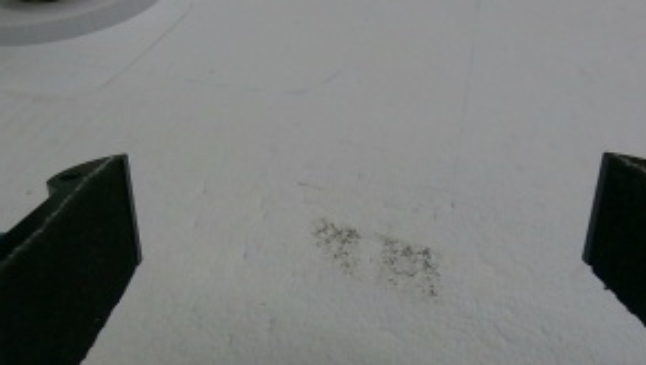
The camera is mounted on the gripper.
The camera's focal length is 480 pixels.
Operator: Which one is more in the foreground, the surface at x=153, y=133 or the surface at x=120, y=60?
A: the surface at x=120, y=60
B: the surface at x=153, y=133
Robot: B
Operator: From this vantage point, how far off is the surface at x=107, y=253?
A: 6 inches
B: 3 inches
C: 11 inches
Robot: B
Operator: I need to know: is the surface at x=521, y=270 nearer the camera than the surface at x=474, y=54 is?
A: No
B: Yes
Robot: B
